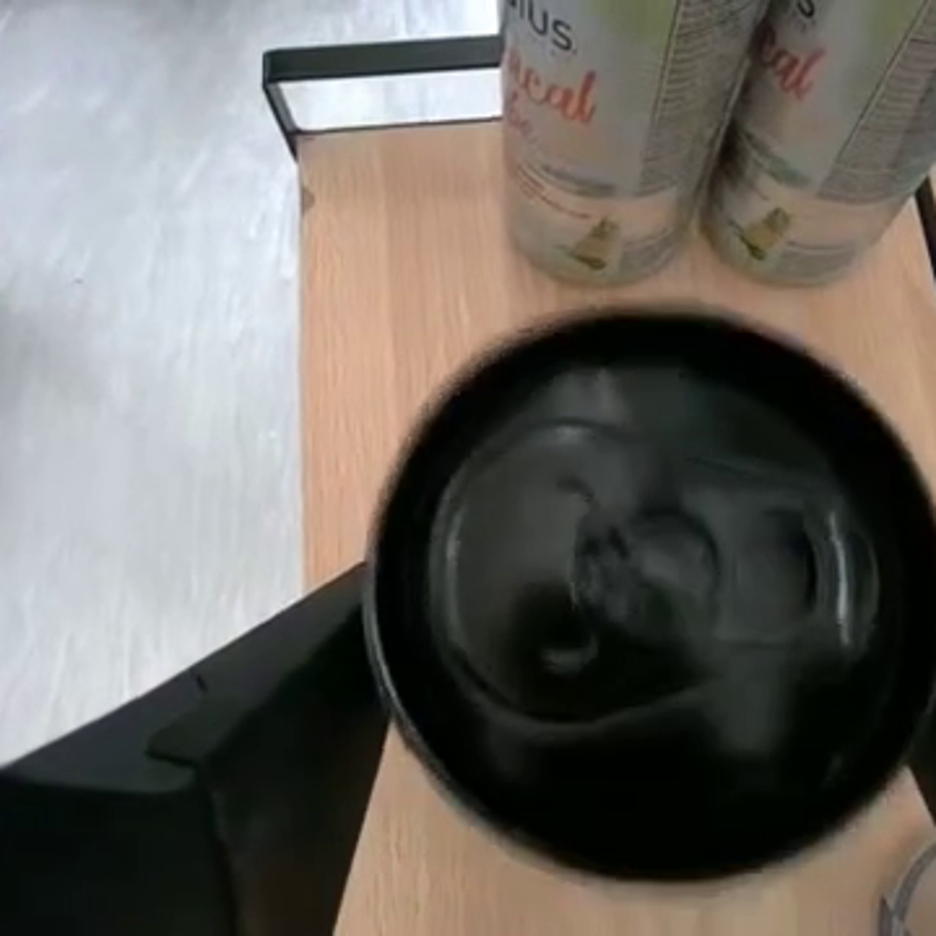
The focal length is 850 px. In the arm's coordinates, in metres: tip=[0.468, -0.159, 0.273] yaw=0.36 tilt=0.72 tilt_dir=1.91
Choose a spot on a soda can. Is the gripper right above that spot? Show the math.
Soda can: at (620, 68)
Where the gripper would land: (634, 608)
Offset right in the image ≈ 0.003 m
Offset up in the image ≈ 0.112 m
Image right, in the arm's axes = (cos(yaw), sin(yaw)) = (cos(0.36), sin(0.36)) = (0.936, 0.352)
Image up, in the arm's axes = (-sin(yaw), cos(yaw)) = (-0.352, 0.936)
Move = offset right × image right + offset up × image up = 0.003 × (0.936, 0.352) + 0.112 × (-0.352, 0.936) = (-0.037, 0.106) m
Goal = tip + move = (0.468, -0.159) + (-0.037, 0.106) = (0.431, -0.053) m
Distance to move = √((-0.037)² + 0.106²) = 0.112 m
Lined up (within 0.02 m)? 0.112 ≥ 0.02, so no
